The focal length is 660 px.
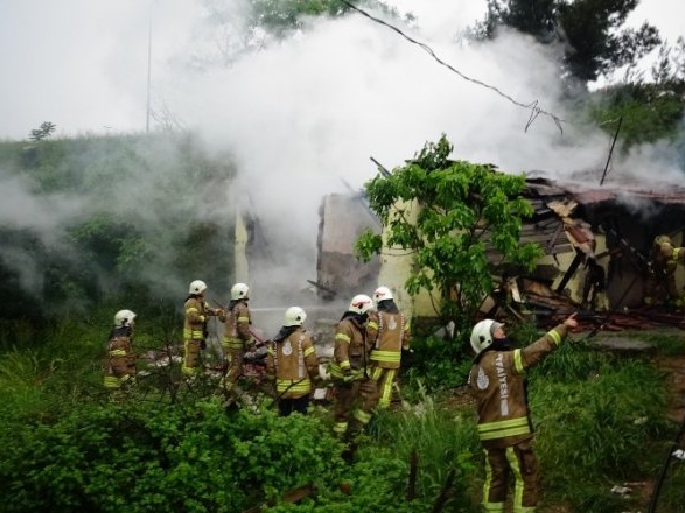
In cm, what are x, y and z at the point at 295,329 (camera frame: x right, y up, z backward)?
(-59, -92, -827)

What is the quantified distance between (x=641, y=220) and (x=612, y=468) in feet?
24.2

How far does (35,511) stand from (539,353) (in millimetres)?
3977

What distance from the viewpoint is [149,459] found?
525 cm

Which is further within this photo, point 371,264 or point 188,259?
point 188,259

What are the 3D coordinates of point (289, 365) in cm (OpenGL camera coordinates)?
(-65, -135, -809)

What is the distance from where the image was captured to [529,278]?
37.4 ft

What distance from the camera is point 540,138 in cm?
1646

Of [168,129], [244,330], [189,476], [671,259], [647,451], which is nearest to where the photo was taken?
[189,476]

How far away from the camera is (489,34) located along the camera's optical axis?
66.7 ft

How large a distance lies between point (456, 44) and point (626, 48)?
622 cm

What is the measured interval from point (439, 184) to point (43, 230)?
10269mm

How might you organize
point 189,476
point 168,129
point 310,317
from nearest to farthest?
point 189,476
point 310,317
point 168,129

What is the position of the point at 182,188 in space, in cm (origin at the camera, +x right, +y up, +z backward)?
(-434, 185, -1783)

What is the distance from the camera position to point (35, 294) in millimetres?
13433

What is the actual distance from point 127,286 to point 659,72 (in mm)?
16556

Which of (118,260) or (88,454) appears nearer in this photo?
(88,454)

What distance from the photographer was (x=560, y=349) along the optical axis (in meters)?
8.90

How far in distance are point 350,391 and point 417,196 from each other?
3339 mm

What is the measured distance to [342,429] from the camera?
7594 mm

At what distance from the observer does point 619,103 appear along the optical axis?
19.0 meters

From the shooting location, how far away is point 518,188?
9494 millimetres
